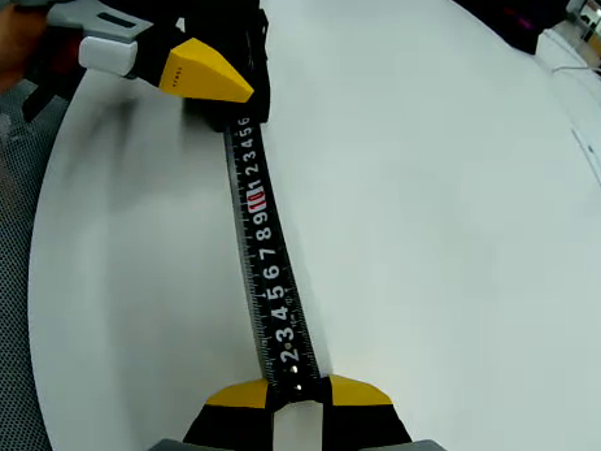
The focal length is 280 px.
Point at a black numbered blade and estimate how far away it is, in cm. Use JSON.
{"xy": [279, 329], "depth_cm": 11.0}
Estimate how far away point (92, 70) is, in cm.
21.8
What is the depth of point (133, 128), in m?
0.177
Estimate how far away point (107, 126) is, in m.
0.180
